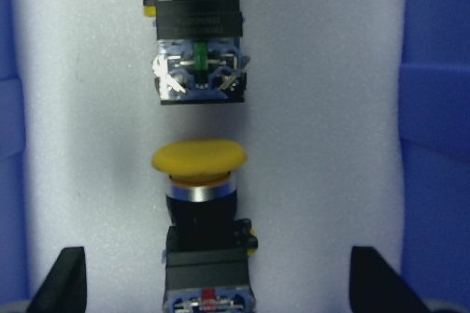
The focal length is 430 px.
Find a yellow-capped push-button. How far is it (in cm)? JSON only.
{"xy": [201, 161], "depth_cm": 16.7}
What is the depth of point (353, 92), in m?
0.191
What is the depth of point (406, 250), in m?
0.192
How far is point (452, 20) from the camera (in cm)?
15.4
